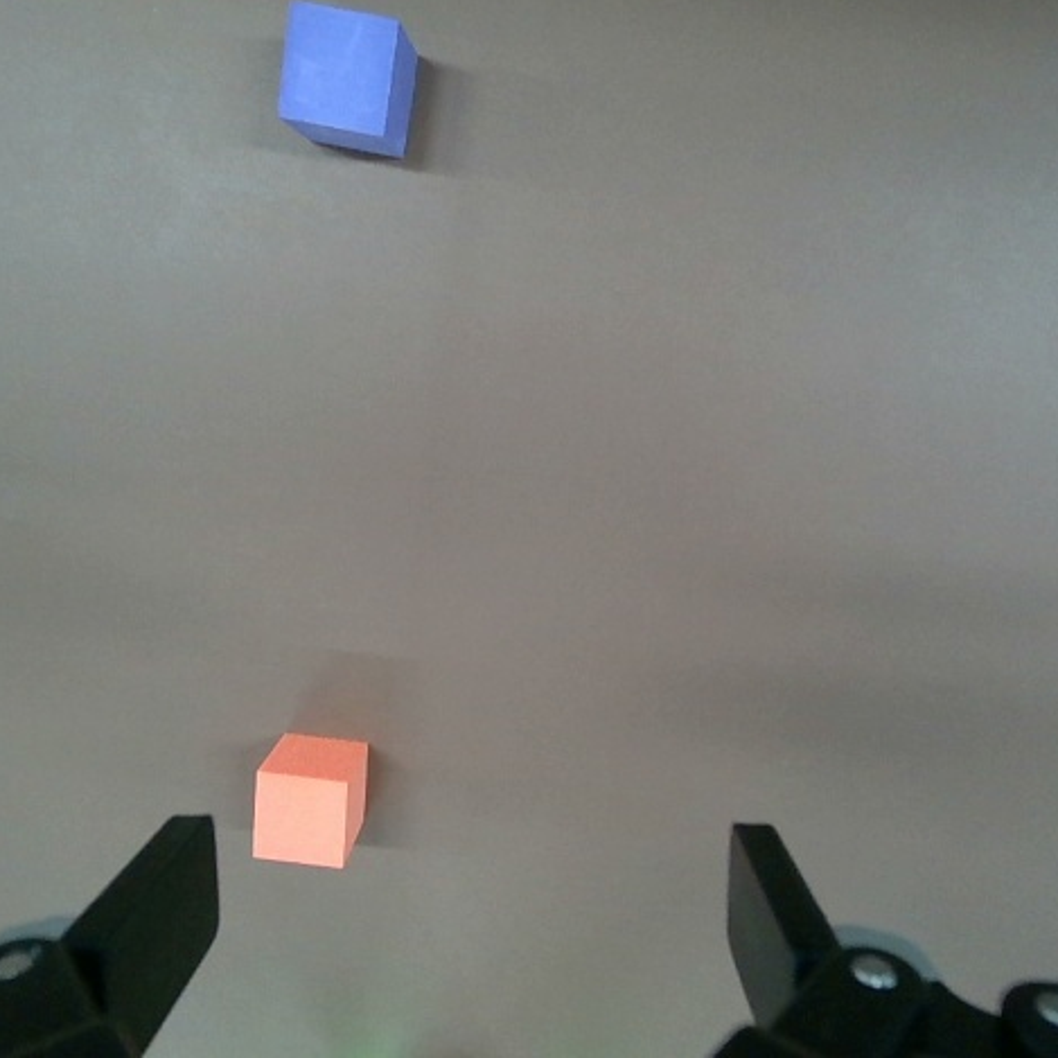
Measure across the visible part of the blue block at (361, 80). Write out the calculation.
Real span ≈ 7.4 cm
Endpoints: (283, 70), (415, 88)
Span in pixels = √((415 - 283)² + (88 - 70)²) = 133 px
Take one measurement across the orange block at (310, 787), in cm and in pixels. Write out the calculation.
Real span ≈ 8.3 cm
Endpoints: (302, 863), (317, 736)
Span in pixels = √((317 - 302)² + (863 - 736)²) = 128 px
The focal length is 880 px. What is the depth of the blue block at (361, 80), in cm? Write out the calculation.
Depth = focal length × real span / span in pixels = 880 × 7.4 / 133 = 49.0 cm
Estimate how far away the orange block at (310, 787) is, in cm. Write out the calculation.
Depth = focal length × real span / span in pixels = 880 × 8.3 / 128 = 57.1 cm
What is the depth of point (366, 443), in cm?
57.1
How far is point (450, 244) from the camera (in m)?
0.543
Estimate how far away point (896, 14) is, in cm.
50.9
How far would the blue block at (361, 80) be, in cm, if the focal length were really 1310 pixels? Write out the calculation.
Depth = focal length × real span / span in pixels = 1310 × 7.4 / 133 = 72.9 cm
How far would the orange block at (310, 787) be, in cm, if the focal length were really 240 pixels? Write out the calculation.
Depth = focal length × real span / span in pixels = 240 × 8.3 / 128 = 15.6 cm
